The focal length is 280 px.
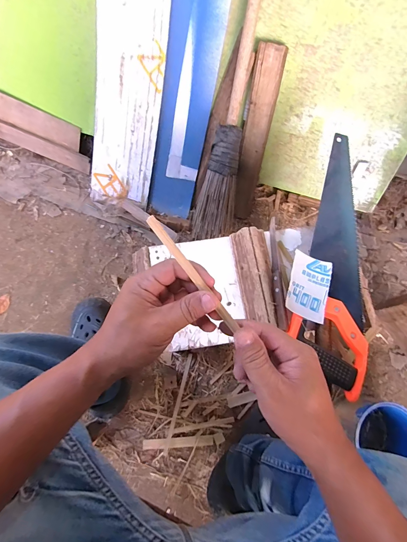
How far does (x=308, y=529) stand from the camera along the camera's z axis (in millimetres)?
313

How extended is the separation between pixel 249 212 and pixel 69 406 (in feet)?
2.232

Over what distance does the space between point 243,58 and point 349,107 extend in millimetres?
262

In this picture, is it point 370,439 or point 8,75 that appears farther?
point 8,75

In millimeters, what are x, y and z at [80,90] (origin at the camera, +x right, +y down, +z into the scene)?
(-329, -483, 759)

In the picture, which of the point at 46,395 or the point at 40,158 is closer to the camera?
the point at 46,395

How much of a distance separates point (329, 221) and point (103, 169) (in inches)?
24.68

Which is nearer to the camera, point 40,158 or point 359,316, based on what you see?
point 359,316

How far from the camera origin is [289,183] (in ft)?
2.459

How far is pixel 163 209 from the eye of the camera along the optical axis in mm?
820

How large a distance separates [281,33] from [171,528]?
0.883 meters

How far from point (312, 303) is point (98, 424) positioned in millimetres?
577

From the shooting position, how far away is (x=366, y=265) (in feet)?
2.583

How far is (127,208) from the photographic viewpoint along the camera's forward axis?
0.789 meters

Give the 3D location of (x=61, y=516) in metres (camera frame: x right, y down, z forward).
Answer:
(-0.144, 0.248, 0.287)

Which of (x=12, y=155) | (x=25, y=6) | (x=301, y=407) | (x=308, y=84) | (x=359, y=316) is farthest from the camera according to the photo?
(x=12, y=155)

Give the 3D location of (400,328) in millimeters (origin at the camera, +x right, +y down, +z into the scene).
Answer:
(475, 138, 685)

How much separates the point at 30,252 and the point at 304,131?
2.596 feet

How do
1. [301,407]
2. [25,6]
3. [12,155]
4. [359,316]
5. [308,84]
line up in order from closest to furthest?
1. [301,407]
2. [359,316]
3. [308,84]
4. [25,6]
5. [12,155]

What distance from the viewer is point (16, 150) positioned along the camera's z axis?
881 mm

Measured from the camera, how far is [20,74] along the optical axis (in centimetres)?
76.2

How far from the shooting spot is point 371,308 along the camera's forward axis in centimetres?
44.8

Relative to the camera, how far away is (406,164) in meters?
0.894
